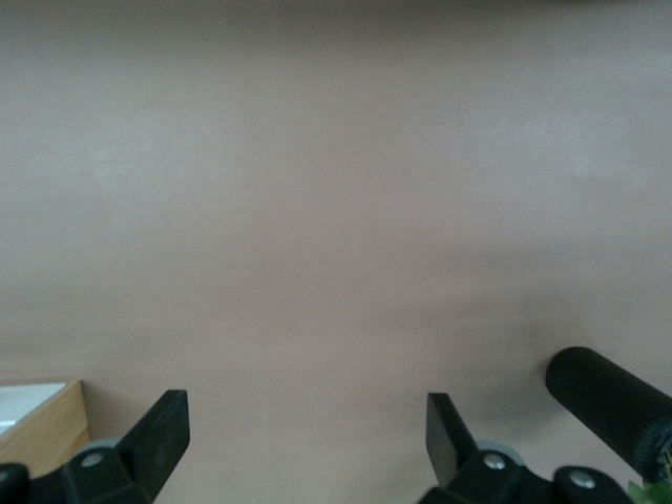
Prompt: I'd like the distance from the camera to the point at (559, 383).
Response: About 60 centimetres

Prompt: Point to the box. Not visible? Then just say 'skip'.
Response: (43, 431)

Prompt: Give the pixel coordinates of the black cylinder. Not visible? Then just say 'skip'.
Response: (609, 399)

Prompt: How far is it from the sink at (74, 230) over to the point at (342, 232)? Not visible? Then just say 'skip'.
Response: skip

Prompt: Give me the direct distance from the point at (134, 95) to the point at (605, 103).
Response: About 65 centimetres

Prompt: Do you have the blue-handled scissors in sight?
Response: No

